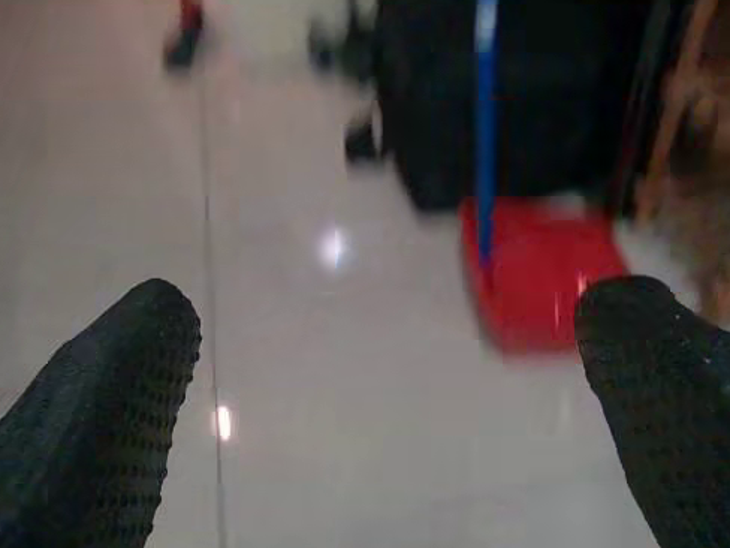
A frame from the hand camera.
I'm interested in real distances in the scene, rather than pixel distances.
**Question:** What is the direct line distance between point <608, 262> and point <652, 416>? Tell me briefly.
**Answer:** Just about 848 mm.

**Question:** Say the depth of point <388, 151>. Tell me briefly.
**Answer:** Depth: 1069 mm.

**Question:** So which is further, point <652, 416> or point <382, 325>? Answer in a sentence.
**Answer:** The farther one is point <382, 325>.

